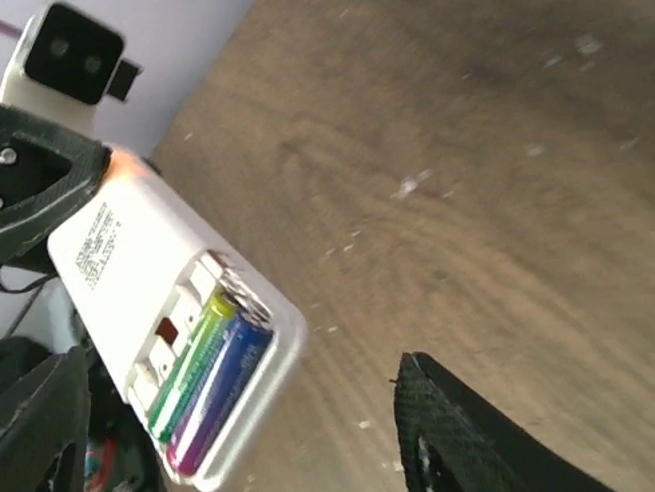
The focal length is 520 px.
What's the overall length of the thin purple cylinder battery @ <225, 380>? Approximately 43 millimetres.
